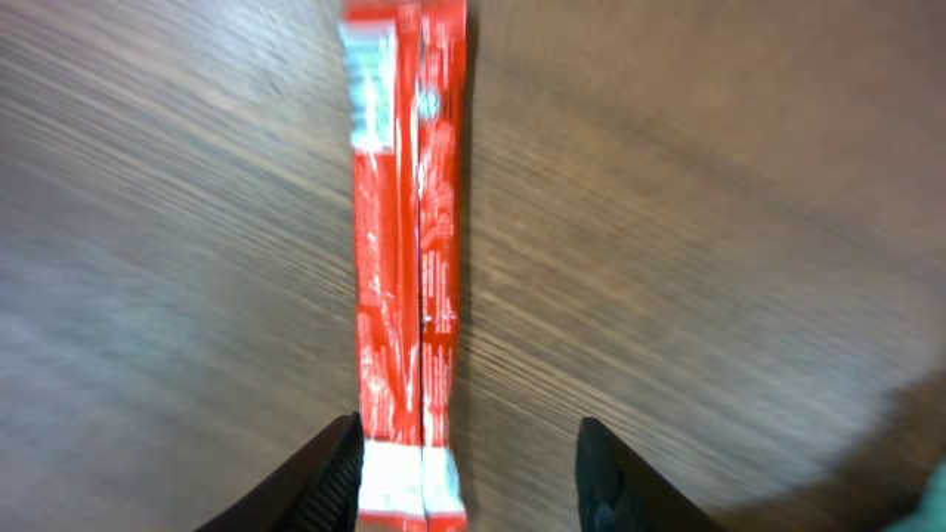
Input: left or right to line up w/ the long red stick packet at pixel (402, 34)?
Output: left
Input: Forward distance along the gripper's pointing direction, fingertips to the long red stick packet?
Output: 7.2 centimeters
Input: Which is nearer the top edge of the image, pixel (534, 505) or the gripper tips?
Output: the gripper tips
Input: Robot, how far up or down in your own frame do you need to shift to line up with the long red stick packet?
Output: up by 7.4 centimeters
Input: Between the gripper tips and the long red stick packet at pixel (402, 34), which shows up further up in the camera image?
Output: the long red stick packet at pixel (402, 34)
